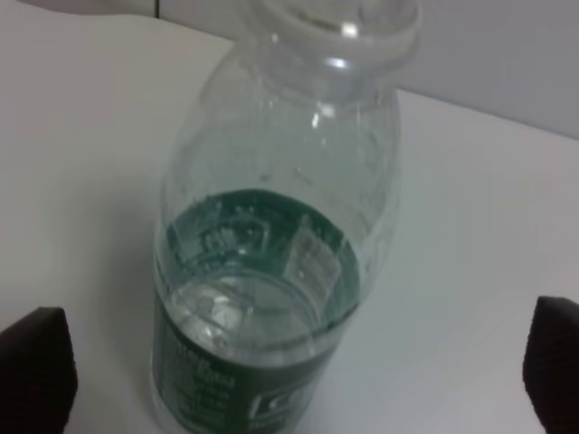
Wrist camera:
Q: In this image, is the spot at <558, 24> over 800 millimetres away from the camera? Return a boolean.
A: false
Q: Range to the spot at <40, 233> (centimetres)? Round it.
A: approximately 23 centimetres
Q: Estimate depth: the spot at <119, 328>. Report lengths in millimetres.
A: approximately 211 millimetres
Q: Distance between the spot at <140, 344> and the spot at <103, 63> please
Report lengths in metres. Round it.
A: approximately 0.19 metres
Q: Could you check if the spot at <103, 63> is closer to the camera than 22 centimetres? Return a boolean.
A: false
